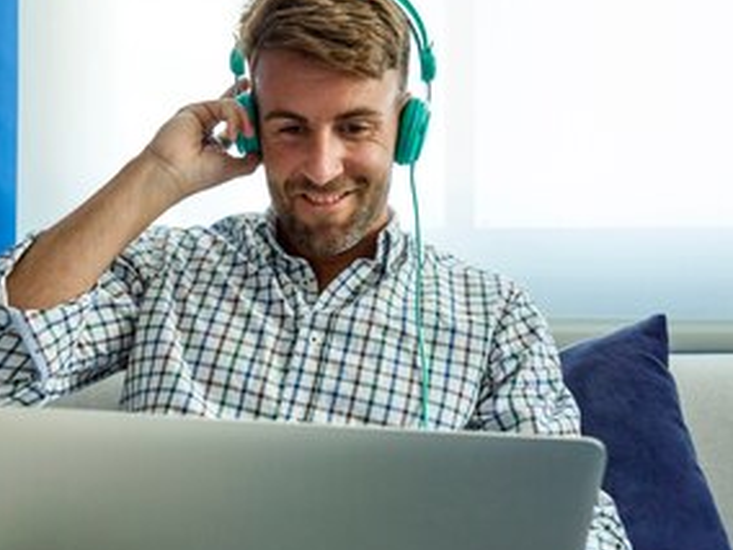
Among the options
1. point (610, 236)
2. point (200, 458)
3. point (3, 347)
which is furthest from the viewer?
point (610, 236)

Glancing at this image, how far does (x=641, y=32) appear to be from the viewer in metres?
2.44

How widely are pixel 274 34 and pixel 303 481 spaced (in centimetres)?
80

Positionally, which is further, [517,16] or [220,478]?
[517,16]

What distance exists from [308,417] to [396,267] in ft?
0.65

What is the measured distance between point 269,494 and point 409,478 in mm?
79

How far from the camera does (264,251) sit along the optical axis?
5.48 feet

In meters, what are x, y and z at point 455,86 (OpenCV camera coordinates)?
(0.13, -0.28, 2.46)

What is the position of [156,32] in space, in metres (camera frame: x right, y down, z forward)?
(-0.31, -0.36, 2.47)

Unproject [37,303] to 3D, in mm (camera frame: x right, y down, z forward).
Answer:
(-302, 26, 1513)

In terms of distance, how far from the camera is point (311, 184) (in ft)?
5.32

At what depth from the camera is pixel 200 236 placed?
1696mm

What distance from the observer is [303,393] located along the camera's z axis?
62.1 inches

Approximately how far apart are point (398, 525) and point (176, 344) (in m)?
0.68

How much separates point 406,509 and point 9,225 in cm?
156

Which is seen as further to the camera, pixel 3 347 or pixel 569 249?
pixel 569 249

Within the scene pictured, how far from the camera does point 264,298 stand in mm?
1645

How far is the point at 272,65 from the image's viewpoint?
5.37 feet

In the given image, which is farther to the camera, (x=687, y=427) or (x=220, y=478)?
(x=687, y=427)

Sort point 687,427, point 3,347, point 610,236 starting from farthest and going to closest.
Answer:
point 610,236, point 687,427, point 3,347

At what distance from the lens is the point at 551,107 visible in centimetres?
245

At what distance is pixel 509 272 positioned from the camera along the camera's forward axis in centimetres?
244

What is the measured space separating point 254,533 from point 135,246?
2.54ft
